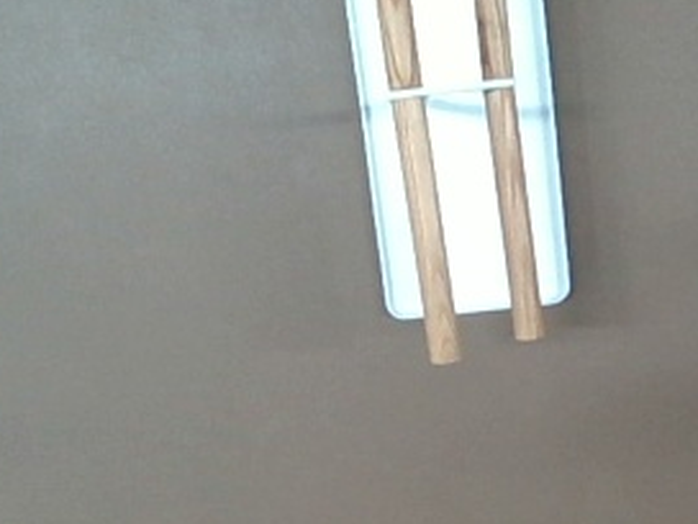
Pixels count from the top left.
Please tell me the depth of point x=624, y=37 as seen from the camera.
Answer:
54.3 cm
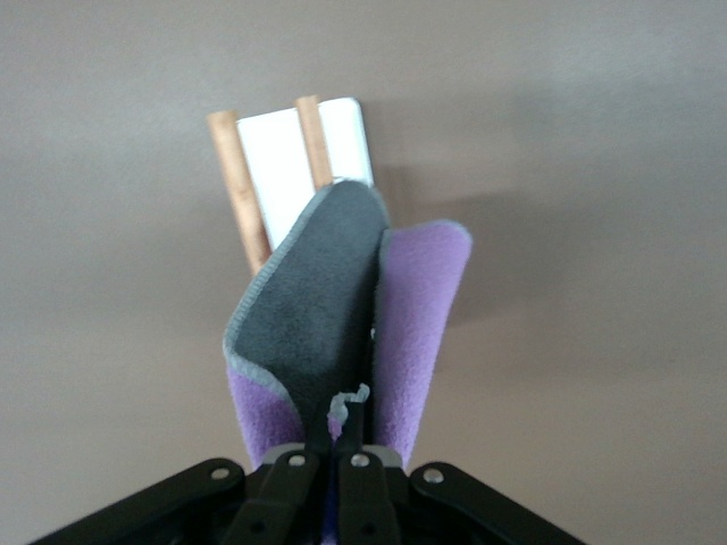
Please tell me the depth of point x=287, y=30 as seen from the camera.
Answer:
32.6 cm
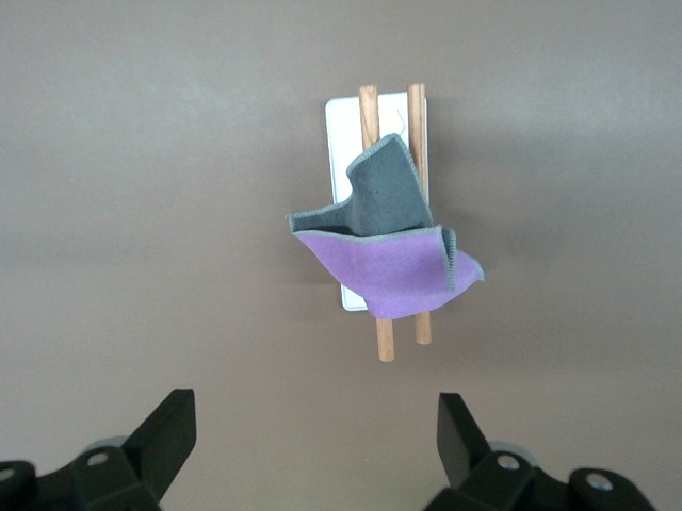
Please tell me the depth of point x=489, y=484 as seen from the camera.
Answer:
9.6 cm
